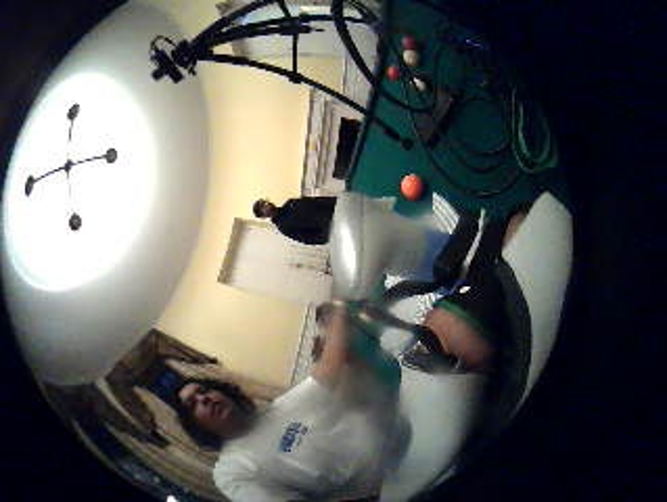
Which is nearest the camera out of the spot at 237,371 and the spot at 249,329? The spot at 237,371
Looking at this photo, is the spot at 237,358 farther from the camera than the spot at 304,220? Yes
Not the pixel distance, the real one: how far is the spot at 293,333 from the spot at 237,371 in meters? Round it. 1.1 meters
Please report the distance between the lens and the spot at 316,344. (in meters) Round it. 2.3 meters
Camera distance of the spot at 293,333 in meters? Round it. 2.5 meters
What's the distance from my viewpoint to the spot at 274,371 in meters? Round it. 2.0 meters
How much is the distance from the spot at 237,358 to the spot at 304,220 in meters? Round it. 2.4 meters
